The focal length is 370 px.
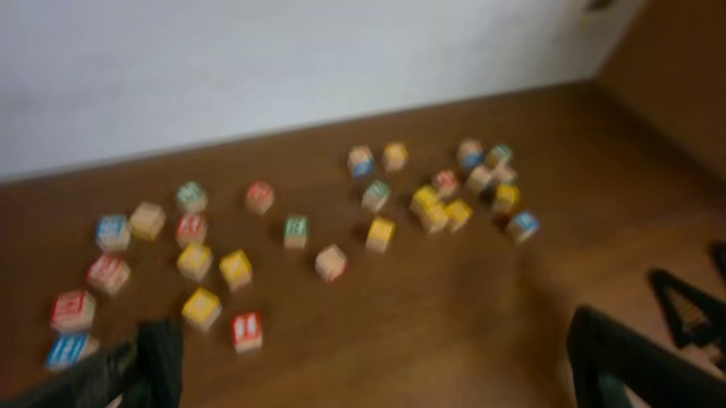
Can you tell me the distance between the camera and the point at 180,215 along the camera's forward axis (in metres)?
0.556

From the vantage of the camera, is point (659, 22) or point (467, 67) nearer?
point (467, 67)

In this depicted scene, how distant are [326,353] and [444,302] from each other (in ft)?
0.591

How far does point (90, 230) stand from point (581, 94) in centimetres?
107.9

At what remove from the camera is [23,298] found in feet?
1.484

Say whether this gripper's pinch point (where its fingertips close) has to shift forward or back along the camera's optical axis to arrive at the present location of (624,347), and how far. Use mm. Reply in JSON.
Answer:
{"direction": "back", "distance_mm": 21}

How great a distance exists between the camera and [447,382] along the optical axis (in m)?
0.457

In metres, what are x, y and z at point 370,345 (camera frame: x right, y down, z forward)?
(0.008, 0.181, 0.473)

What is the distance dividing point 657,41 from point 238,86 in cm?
96.4

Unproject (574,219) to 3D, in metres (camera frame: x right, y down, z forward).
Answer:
(0.378, 0.026, 0.658)

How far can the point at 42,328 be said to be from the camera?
435 mm

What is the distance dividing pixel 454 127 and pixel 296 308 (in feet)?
1.644

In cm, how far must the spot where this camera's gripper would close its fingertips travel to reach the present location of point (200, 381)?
41.4

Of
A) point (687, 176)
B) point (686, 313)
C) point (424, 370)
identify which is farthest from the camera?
point (687, 176)

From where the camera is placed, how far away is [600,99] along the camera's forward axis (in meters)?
0.933

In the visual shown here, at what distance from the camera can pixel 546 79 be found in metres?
0.925

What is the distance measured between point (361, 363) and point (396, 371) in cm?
4.5

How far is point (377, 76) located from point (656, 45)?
0.710m

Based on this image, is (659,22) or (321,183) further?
(659,22)

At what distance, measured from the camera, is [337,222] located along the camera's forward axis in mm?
586

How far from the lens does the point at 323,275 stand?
1.717 ft

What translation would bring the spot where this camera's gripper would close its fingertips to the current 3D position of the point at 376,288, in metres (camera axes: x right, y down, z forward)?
(0.018, 0.085, 0.429)

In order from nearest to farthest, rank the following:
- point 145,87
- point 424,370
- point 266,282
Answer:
point 424,370
point 266,282
point 145,87

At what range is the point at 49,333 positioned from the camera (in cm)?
43.1

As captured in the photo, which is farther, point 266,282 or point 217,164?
point 217,164

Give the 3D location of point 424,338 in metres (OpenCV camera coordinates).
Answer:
(0.081, 0.178, 0.489)

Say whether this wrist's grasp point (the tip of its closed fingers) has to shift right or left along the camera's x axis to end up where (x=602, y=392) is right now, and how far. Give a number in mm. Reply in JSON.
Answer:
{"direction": "right", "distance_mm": 54}
